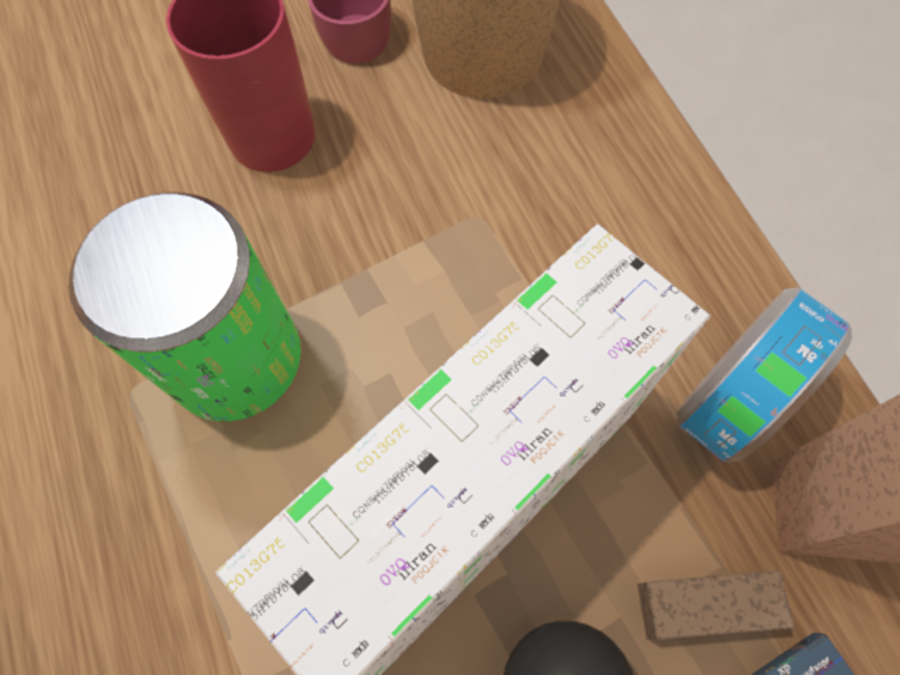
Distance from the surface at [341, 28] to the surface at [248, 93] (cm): 9.9 cm
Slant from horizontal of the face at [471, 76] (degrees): 83 deg
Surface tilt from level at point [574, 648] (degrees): 38 deg
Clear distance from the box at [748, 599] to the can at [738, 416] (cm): 5.1 cm
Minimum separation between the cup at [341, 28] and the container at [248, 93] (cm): 3.9 cm
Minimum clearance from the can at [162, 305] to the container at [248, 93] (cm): 8.4 cm
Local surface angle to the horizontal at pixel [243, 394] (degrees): 90 deg
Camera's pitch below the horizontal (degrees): 68 deg
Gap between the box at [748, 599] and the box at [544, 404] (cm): 5.7 cm
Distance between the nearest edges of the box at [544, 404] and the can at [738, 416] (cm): 1.6 cm
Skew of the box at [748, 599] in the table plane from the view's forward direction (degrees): 88 deg
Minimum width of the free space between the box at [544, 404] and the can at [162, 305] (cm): 8.2 cm
